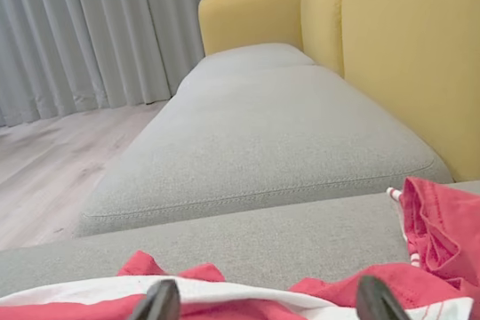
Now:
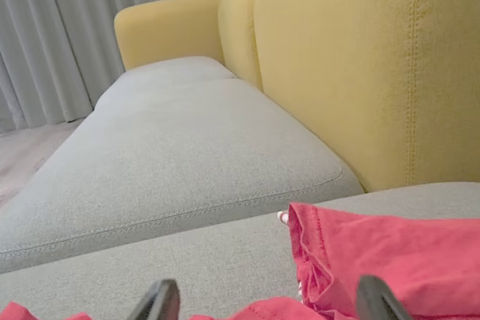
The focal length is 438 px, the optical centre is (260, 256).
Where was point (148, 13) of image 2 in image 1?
[232, 0]
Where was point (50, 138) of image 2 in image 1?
[130, 118]
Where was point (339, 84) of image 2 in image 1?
[435, 71]
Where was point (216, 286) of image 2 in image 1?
[321, 255]
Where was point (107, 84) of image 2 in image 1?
[186, 68]
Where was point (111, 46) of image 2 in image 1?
[192, 32]
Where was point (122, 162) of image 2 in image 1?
[213, 139]
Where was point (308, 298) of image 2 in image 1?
[428, 266]
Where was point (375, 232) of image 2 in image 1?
out of view
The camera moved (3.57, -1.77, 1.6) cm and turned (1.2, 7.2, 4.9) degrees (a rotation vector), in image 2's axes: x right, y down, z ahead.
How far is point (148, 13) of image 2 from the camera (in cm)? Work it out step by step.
Same point in image 1: (232, 0)
Lens distortion: small
Without the rotation = (232, 0) rotated by (-1.2, -7.2, -4.9) degrees = (155, 13)
Parallax in x = 155 - 148 = 7 px, too small to triangulate
Depth ~ 247.3 cm
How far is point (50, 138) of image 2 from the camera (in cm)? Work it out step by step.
Same point in image 1: (130, 118)
Lens distortion: small
Without the rotation = (130, 118) rotated by (-1.2, -7.2, -4.9) degrees = (57, 136)
Parallax in x = 57 - 50 = 7 px, too small to triangulate
Depth ~ 292.2 cm
